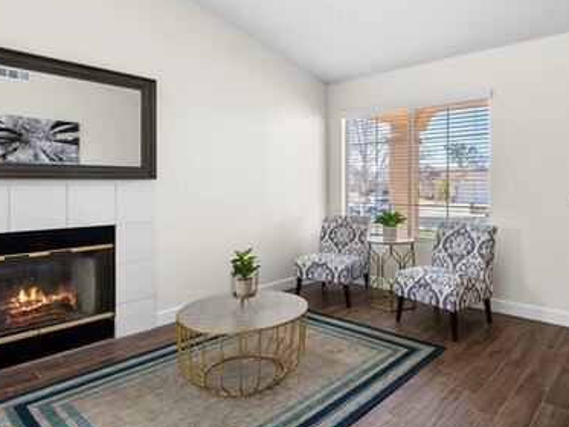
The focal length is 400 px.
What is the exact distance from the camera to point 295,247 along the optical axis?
4.74m

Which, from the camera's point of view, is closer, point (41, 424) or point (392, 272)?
point (41, 424)

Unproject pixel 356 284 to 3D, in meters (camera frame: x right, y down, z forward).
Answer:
(0.88, 0.83, 4.77)

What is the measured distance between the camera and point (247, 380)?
2.64m

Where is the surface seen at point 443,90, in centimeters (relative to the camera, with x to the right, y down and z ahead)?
(162, -125, 383)

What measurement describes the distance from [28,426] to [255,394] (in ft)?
3.68

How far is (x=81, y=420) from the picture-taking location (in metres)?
2.36

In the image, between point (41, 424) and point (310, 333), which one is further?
point (310, 333)

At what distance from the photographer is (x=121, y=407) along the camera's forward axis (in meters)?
2.45

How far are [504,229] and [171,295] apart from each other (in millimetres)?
3048

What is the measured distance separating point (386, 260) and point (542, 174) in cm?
184

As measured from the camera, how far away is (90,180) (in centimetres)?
332

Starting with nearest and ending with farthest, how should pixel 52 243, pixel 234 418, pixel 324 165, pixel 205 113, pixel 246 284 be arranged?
pixel 234 418
pixel 246 284
pixel 52 243
pixel 205 113
pixel 324 165

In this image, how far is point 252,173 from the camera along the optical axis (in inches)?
169

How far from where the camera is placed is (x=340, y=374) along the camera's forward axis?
8.59 feet

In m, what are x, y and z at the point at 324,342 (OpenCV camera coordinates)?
(0.33, 0.97, 3.14)

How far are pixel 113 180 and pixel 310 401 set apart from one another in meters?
2.26

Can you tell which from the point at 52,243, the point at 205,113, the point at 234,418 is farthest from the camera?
the point at 205,113

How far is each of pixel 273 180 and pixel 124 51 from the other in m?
1.85

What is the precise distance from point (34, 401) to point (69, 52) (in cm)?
232

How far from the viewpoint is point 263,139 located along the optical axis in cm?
436

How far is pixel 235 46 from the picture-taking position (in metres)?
4.07

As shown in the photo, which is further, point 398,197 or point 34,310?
point 398,197
